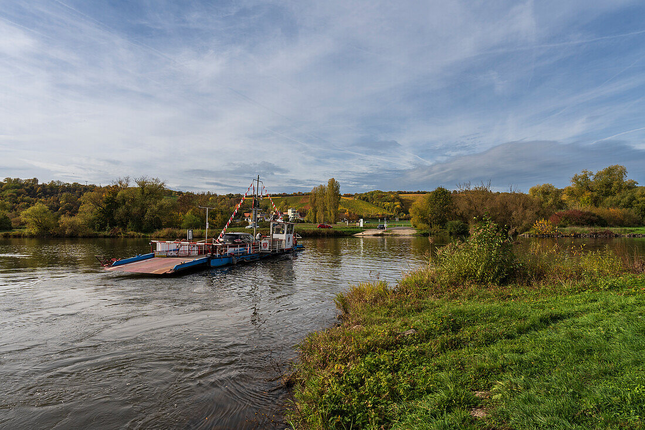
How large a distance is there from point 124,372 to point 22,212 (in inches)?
2663

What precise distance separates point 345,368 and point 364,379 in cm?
47

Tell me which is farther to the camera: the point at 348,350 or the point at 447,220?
the point at 447,220

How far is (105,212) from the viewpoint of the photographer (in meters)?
58.7

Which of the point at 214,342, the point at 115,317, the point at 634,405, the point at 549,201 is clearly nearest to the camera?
the point at 634,405

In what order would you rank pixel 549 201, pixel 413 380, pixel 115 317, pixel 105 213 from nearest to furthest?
pixel 413 380, pixel 115 317, pixel 105 213, pixel 549 201

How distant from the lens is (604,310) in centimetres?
642

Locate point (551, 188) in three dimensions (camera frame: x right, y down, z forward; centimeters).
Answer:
(5844, -688, 7831)

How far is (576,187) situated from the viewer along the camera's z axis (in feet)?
237

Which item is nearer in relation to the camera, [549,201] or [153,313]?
[153,313]

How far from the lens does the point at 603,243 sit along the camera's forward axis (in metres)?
36.0

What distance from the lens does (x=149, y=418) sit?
505cm

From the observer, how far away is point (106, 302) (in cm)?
1253

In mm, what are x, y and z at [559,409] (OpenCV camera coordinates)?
(2514, 2063, 3252)

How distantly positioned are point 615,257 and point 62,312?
21249 mm

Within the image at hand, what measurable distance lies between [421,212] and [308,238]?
26689mm

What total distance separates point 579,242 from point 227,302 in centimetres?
4367

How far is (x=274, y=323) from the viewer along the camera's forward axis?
1012 centimetres

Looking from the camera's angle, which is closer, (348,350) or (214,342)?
(348,350)

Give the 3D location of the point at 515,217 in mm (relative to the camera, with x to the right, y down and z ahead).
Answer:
(29169, 355, 46469)

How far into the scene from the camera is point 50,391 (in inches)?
232

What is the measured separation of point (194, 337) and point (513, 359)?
7.84 meters

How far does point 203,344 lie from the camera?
8.22 metres
